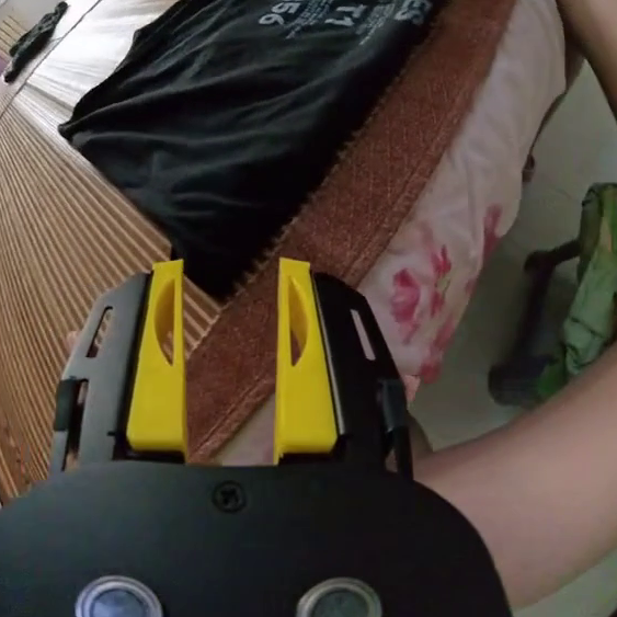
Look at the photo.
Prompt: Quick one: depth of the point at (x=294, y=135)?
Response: 30 cm

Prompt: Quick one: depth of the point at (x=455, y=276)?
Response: 34 cm

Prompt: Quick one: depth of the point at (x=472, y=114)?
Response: 29 cm

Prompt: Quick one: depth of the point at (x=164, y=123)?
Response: 36 cm

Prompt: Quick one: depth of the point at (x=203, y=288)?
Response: 31 cm

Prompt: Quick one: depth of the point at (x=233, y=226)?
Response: 31 cm

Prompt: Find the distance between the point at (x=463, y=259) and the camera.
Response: 34 cm

